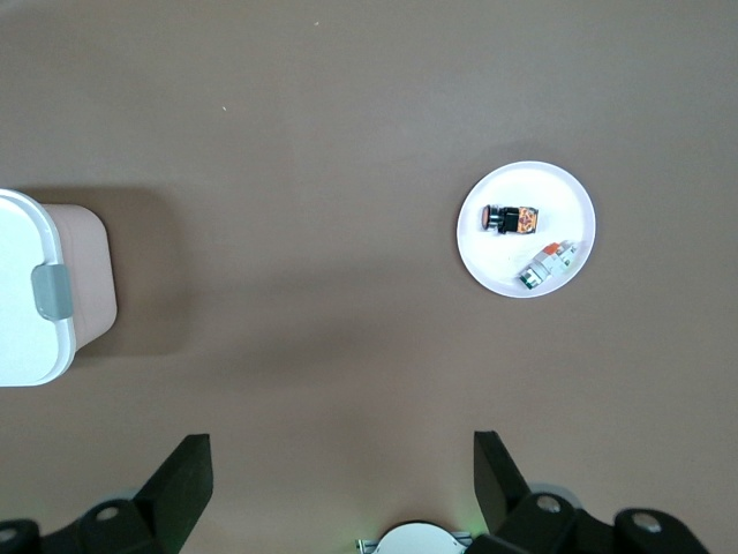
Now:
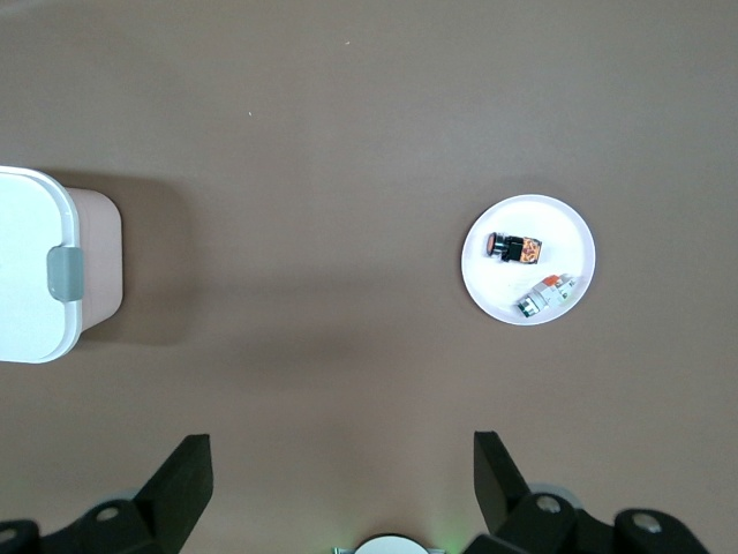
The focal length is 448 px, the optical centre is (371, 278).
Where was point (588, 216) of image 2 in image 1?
[585, 178]
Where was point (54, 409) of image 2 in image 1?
[63, 428]
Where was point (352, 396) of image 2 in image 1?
[360, 387]
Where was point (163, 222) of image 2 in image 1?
[149, 229]
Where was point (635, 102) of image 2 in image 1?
[623, 53]
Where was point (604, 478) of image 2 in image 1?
[625, 445]
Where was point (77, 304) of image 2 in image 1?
[68, 321]
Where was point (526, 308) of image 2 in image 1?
[528, 280]
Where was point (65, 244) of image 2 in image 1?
[47, 262]
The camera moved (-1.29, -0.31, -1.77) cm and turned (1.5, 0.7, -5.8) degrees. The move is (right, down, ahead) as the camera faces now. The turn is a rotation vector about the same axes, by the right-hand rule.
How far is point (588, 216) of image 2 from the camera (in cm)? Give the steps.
In image 1: (585, 178)
Lens distortion: small
Without the rotation = (585, 178) rotated by (-1.5, -0.7, 5.8) degrees = (586, 212)
Disparity in y = 212 - 216 = -4 px, too small to triangulate
Estimated depth ~ 62.6 cm
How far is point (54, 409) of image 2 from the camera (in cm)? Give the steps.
In image 1: (63, 428)
Lens distortion: small
Without the rotation = (63, 428) rotated by (-1.5, -0.7, 5.8) degrees = (38, 410)
Disparity in x = 38 - 54 = -16 px
Pixels from centre = 38 - 371 = -333 px
Depth = (focal length * move right - pixels from centre * move ahead) / disparity = (448 * (-1.29) - (-333) * (-1.77)) / (-16) = (-577.92 - 589.41) / (-16) = -1167.33 / (-16) = 73.0 cm
